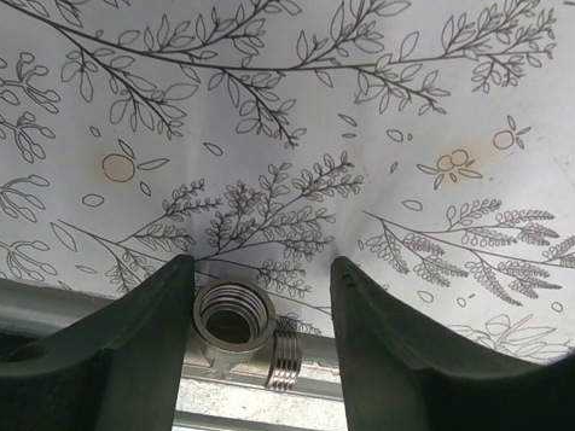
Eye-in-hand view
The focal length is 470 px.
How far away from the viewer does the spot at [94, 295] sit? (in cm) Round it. 15 centimetres
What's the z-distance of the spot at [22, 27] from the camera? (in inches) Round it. 4 inches
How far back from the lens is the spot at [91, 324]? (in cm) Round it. 9 centimetres
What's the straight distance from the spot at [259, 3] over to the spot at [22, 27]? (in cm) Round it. 6 centimetres
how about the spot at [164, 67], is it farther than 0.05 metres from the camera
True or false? true
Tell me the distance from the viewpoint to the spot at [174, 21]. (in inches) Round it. 4 inches
